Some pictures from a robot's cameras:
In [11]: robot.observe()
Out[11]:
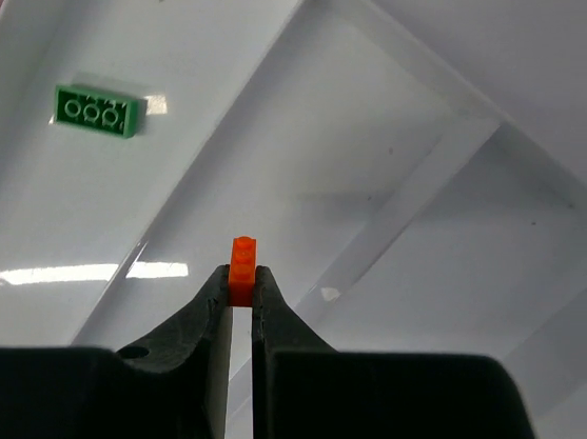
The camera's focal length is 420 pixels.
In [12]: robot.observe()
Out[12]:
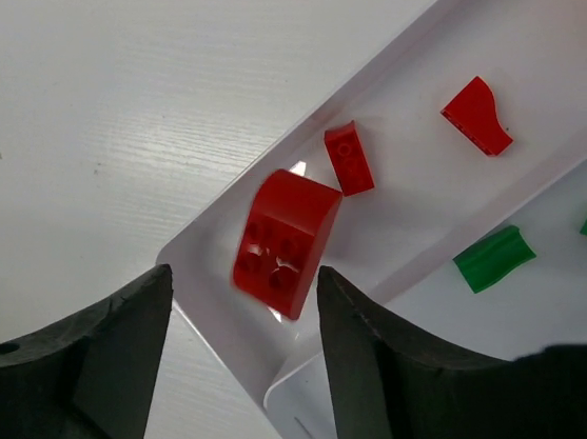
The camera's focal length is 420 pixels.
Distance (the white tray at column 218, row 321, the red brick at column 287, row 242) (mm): 82
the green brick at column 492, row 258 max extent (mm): 33
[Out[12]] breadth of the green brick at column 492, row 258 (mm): 19
